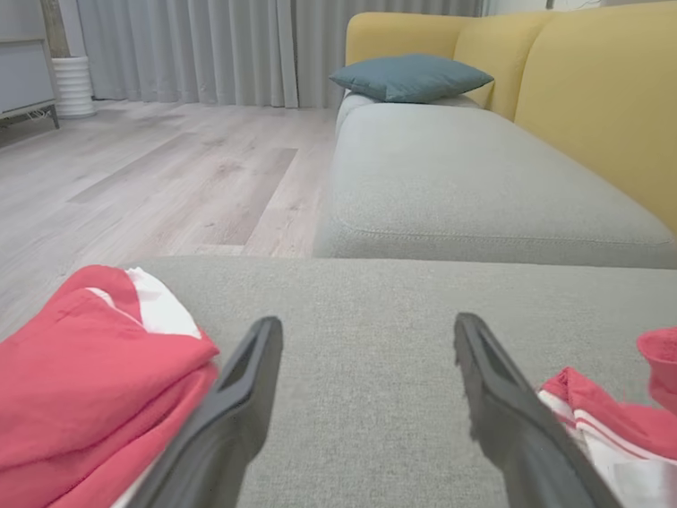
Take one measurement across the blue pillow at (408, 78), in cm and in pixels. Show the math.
Physical span ~ 65.8 cm
Opposite edges: (329, 78), (492, 78)
Span in pixels = 492 - 329 = 163 px
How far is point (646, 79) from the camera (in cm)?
82.2
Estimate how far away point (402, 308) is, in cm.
36.8
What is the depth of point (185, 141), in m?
2.43
